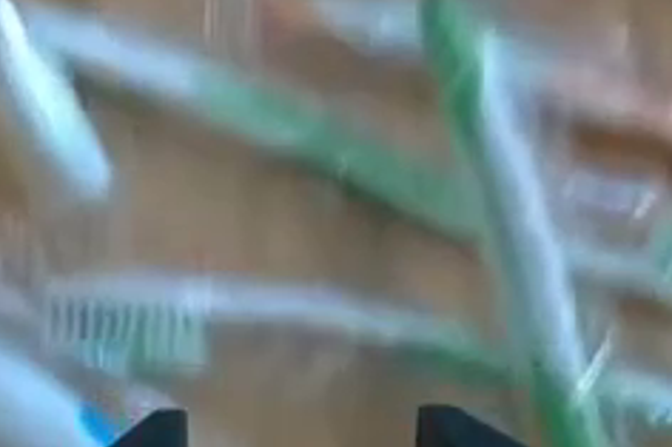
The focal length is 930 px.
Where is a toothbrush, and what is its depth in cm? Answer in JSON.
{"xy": [491, 123], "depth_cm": 18.3}
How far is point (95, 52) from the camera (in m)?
0.186
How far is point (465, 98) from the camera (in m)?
0.184
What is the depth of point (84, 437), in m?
0.163
